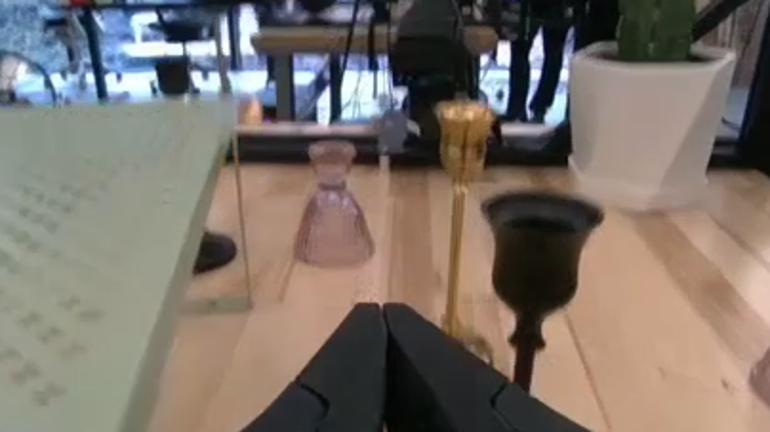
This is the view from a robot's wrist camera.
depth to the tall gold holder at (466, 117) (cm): 33.3
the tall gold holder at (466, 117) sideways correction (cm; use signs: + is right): +6.4
